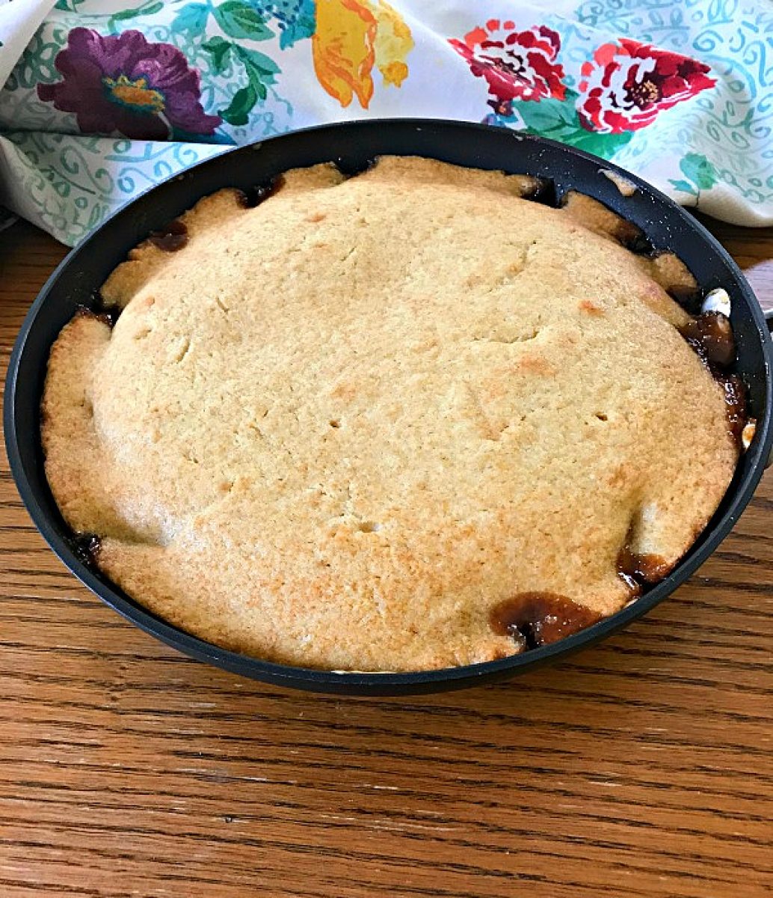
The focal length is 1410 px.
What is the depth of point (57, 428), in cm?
50.6
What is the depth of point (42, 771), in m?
0.47
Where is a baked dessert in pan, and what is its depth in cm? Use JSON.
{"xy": [391, 416], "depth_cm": 49.0}
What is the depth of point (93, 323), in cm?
53.7
